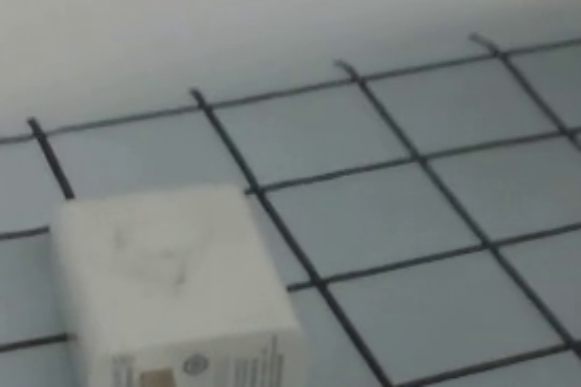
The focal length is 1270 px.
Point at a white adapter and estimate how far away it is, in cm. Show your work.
Pixel: (174, 320)
Edges: (75, 345), (290, 299)
Apparent size = sqrt((290 - 75)^2 + (345 - 299)^2) = 220 px
Real size ≈ 4.6 cm
Distance = focal length * real size / apparent size = 1270 * 4.6 / 220 = 26.6 cm
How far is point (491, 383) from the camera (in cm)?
29.3
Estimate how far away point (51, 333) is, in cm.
29.8
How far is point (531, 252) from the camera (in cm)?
33.6
